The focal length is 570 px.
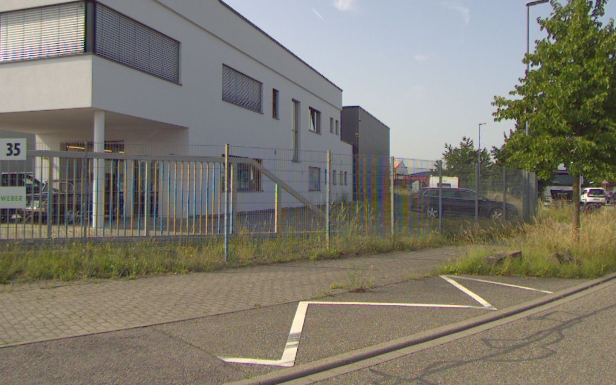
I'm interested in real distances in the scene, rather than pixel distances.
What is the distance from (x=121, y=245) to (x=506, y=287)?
6.80 metres

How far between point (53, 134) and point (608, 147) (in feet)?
66.6

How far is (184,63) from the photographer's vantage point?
842 inches

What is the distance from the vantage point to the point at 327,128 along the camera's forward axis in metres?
43.8

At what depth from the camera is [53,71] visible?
1597 centimetres

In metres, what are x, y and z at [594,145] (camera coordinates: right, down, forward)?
(5.67, -0.91, 12.08)

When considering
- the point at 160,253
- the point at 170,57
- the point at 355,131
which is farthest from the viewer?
the point at 355,131

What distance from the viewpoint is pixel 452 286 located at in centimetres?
849

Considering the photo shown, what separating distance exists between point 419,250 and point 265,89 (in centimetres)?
1956

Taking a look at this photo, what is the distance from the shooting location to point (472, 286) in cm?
857

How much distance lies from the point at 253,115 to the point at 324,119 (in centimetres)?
1480

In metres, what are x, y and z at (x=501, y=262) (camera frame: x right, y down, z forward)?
(3.32, 1.16, 10.36)

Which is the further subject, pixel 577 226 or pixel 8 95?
pixel 8 95

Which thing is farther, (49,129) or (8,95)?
(49,129)

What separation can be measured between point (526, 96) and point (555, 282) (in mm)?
5046

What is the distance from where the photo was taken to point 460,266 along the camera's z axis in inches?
406

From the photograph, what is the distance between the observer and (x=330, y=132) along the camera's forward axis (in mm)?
44866

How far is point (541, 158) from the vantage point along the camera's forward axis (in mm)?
13583

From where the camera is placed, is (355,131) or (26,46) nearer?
(26,46)

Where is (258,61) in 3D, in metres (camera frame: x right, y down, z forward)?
(-2.64, -6.54, 29.25)

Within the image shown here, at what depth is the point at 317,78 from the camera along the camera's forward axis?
133 feet

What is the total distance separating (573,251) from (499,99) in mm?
4249

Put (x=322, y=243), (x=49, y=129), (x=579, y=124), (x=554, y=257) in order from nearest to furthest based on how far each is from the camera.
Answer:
1. (x=554, y=257)
2. (x=322, y=243)
3. (x=579, y=124)
4. (x=49, y=129)
